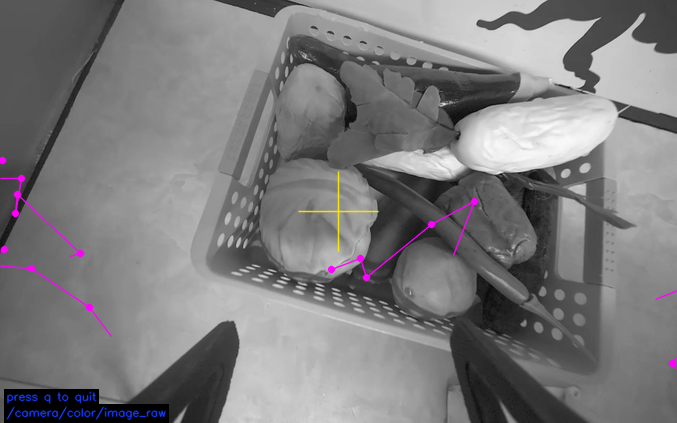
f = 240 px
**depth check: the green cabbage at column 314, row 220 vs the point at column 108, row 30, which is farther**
the point at column 108, row 30

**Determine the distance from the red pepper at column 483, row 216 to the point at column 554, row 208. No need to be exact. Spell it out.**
nine centimetres

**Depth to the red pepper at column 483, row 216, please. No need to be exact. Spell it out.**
nineteen centimetres

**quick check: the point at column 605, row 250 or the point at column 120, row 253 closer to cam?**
the point at column 605, row 250

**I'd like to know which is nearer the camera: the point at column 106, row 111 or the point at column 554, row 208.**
the point at column 554, row 208

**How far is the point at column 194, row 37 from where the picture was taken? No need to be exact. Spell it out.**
twenty-seven centimetres

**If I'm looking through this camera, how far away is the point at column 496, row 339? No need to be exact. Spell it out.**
nineteen centimetres

